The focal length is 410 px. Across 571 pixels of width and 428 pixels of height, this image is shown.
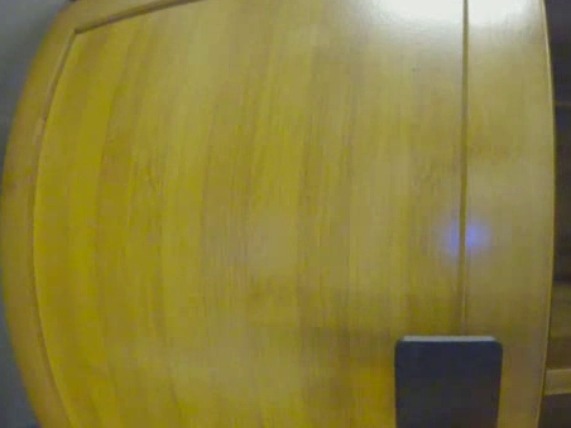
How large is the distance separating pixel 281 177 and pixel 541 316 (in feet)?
0.409

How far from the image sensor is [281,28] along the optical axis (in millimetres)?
170

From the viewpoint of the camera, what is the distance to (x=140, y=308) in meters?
0.180

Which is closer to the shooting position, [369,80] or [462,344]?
[462,344]

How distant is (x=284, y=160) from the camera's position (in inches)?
6.55

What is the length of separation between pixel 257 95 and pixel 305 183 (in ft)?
0.163

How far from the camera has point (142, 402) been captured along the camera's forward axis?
18.2 centimetres

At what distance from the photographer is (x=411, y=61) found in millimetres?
157

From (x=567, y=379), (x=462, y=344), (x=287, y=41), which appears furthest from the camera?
(x=287, y=41)

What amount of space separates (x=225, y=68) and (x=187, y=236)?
85mm

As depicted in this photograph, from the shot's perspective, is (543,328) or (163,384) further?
(163,384)

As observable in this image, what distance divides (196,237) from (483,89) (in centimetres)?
14.1

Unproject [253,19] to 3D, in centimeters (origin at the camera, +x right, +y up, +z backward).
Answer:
(-2.3, 10.3, -17.3)

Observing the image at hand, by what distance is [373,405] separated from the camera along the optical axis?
15.3cm

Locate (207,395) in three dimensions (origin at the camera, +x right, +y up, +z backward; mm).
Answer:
(-43, -93, -172)

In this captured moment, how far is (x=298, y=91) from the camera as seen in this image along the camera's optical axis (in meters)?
0.167

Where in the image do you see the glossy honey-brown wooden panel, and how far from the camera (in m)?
(254,236), 0.168 m

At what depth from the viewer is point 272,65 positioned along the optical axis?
170mm
